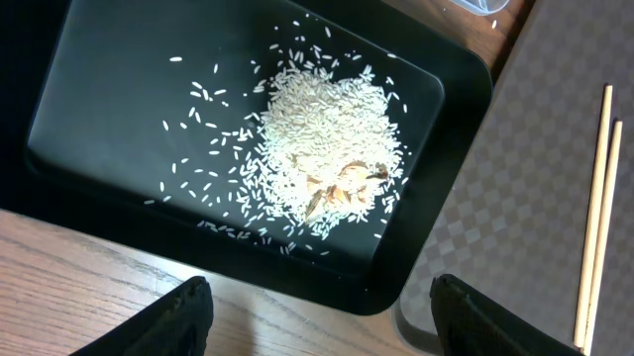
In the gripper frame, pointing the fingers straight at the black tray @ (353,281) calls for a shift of 2.7cm right and 11.0cm down.
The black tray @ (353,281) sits 16.4cm from the gripper's fingertips.
